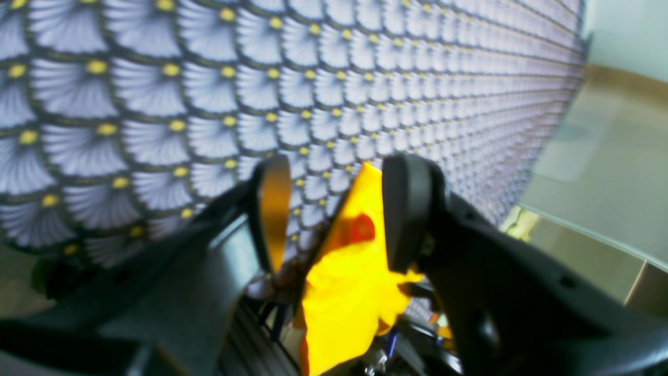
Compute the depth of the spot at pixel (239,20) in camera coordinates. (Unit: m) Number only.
0.149
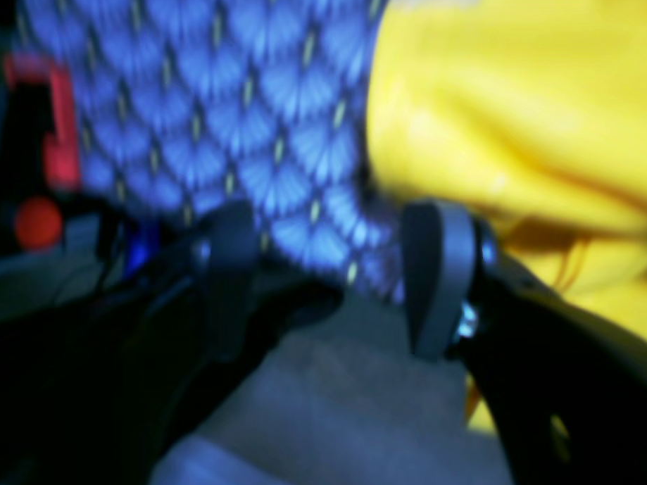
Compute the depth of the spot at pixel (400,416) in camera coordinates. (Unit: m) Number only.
1.002
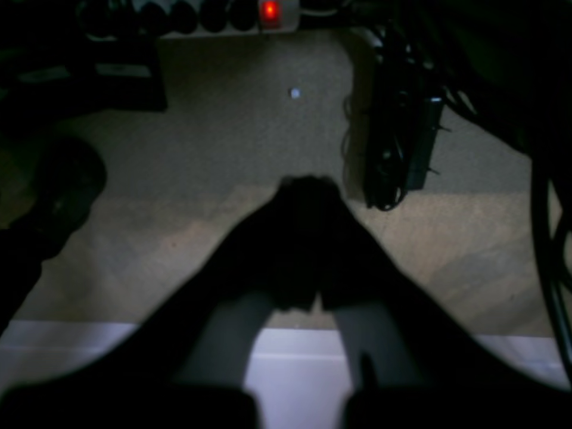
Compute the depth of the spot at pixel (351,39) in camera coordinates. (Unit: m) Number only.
0.530
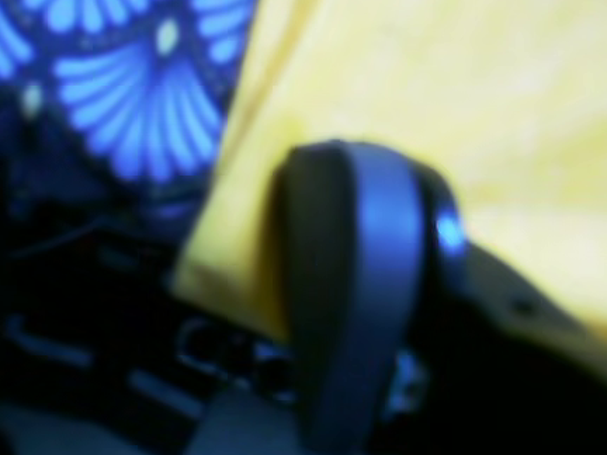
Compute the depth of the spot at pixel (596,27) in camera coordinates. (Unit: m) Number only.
0.129
